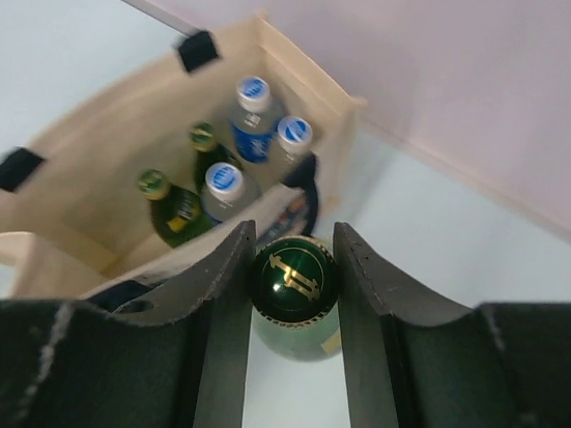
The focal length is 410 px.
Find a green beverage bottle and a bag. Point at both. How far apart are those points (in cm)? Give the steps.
Green beverage bottle: at (292, 275), depth ≈ 9.3 cm
Bag: at (60, 215), depth ≈ 40.6 cm
Difference in the image plane ≈ 24.0 cm
Depth difference = 40.6 − 9.3 = 31.3 cm
Distance = √(difference in the image plane² + depth difference²) = √(24.0² + 31.3²) = 39.4 cm
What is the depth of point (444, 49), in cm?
44.9
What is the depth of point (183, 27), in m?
0.71
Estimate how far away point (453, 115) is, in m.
0.53
